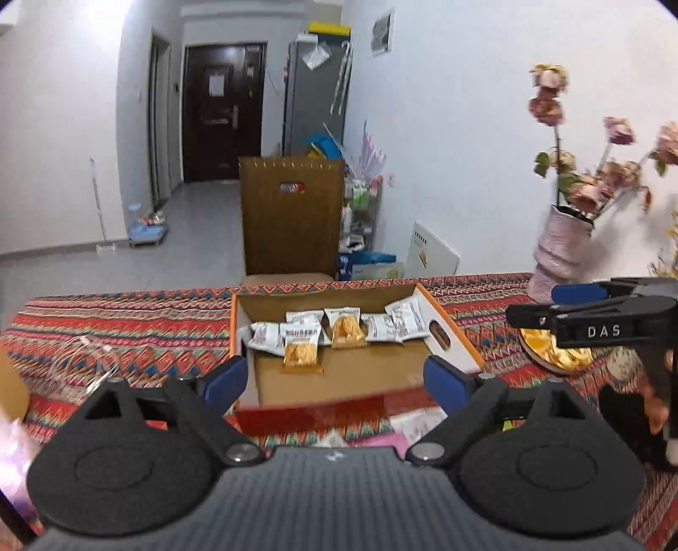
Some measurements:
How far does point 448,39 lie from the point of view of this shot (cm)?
107.2
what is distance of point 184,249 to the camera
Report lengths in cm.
239.4
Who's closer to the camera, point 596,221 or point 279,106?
point 596,221
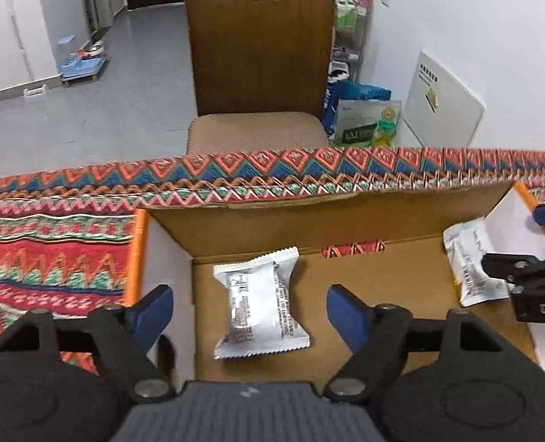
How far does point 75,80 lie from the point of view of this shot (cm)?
200.9
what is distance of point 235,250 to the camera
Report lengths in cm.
25.6
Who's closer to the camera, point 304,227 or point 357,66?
point 304,227
